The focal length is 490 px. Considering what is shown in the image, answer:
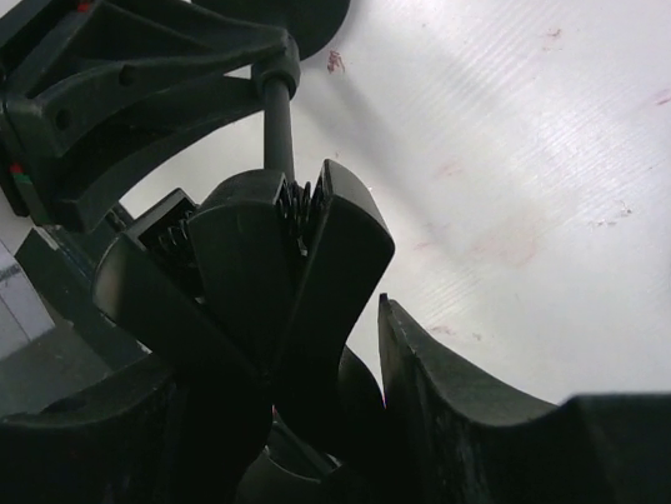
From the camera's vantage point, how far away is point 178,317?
0.313ft

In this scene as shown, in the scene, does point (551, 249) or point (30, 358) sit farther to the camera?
point (30, 358)

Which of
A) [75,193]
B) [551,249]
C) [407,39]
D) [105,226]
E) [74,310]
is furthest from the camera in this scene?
[74,310]

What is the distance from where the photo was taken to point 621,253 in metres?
0.362

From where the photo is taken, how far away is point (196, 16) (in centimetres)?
22.8

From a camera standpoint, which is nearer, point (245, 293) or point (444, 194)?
point (245, 293)

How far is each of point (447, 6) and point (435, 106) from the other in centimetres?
6.8

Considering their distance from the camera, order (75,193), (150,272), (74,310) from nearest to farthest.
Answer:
(150,272), (75,193), (74,310)

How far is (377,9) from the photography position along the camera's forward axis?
349 mm

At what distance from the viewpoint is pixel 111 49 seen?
20.4 cm

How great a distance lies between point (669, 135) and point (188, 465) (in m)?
0.370

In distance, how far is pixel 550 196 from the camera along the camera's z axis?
0.362m

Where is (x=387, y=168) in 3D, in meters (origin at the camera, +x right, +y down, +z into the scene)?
(0.041, -0.065, 0.384)

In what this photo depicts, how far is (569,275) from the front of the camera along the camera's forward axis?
0.377m

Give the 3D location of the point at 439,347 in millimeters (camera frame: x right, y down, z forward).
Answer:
(22, 20, 104)

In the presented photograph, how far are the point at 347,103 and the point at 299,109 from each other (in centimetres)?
4.0

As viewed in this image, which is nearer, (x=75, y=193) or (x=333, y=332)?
(x=333, y=332)

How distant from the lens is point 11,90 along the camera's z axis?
0.165 metres

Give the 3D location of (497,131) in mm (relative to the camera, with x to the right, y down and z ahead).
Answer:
(118, -87, 356)

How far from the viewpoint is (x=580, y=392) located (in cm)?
40.4

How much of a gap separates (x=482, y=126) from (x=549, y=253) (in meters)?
0.109

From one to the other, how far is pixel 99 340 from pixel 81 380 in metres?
0.062

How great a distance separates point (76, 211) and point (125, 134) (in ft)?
0.134
